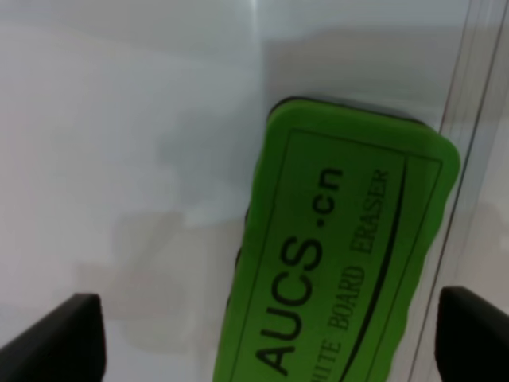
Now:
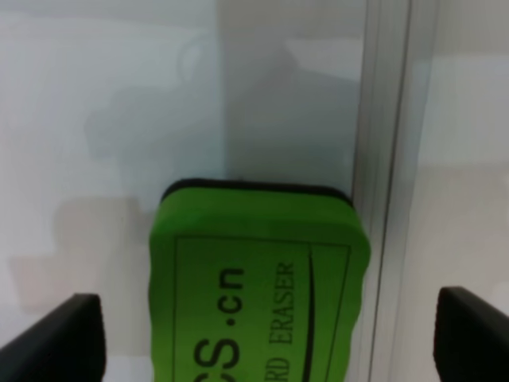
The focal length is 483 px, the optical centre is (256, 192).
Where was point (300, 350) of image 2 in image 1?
[377, 261]
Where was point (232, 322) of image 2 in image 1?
[321, 223]
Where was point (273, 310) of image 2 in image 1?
[360, 217]
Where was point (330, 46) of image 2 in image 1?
out of view
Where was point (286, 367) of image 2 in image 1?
[361, 276]
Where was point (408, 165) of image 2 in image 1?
[492, 111]
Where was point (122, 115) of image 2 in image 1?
[252, 27]
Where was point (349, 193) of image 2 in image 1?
[437, 131]
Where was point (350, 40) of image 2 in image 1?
out of view
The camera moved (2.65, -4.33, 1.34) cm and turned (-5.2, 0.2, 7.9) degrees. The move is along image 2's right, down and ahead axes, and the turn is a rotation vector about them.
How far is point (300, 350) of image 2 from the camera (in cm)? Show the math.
In image 1: (377, 261)
Lens distortion: small
Without the rotation = (377, 261) rotated by (5.2, -0.2, -7.9) degrees = (380, 200)
Disparity in y = 200 − 350 = -150 px
Pixels from centre = 200 − 192 = 8 px
Depth = (focal length × move down − pixels from centre × move ahead) ÷ disparity = (483 × (-4.33) − 8 × 1.34) ÷ (-150) = (-2091.39 − 10.72) ÷ (-150) = -2102.11 ÷ (-150) = 14.0 cm
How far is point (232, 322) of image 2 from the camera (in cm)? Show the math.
In image 1: (321, 223)
Lens distortion: small
Without the rotation = (321, 223) rotated by (5.2, -0.2, -7.9) degrees = (320, 170)
Disparity in y = 170 − 322 = -152 px
Pixels from centre = 170 − 192 = -22 px
Depth = (focal length × move down − pixels from centre × move ahead) ÷ disparity = (483 × (-4.33) − (-22) × 1.34) ÷ (-152) = (-2091.39 − (-29.48)) ÷ (-152) = -2061.91 ÷ (-152) = 13.6 cm
